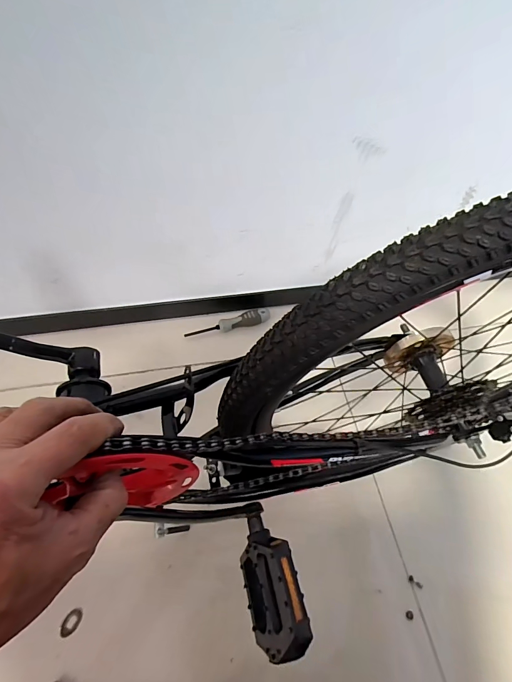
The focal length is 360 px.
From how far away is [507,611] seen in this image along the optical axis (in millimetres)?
546

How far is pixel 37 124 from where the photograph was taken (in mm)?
521

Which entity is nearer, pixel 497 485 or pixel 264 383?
pixel 264 383

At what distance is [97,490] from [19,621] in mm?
66

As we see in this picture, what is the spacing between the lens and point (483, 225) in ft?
0.701

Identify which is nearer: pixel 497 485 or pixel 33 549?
pixel 33 549

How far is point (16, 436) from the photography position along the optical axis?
0.194 meters

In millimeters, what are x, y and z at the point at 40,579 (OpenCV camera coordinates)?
(-106, 118, 176)

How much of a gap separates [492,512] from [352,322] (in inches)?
22.69

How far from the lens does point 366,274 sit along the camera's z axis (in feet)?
0.773

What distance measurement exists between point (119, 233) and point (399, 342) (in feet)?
1.824

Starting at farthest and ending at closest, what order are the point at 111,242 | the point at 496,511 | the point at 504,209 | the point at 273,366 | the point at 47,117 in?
the point at 111,242, the point at 496,511, the point at 47,117, the point at 273,366, the point at 504,209

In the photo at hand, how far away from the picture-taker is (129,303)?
0.787 meters

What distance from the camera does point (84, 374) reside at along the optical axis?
31.7cm

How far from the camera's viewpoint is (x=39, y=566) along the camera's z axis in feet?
0.574

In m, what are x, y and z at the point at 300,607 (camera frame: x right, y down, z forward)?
(0.035, 0.210, 0.281)

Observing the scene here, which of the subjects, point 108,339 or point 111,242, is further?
point 111,242

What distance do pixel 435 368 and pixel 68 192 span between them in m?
0.620

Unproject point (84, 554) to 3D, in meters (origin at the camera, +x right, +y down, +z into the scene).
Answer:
(-0.096, 0.119, 0.199)

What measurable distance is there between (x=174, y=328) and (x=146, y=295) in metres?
0.139

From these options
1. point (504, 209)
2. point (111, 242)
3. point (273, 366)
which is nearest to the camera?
point (504, 209)

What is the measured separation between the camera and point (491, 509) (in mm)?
605

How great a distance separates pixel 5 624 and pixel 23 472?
7.1cm
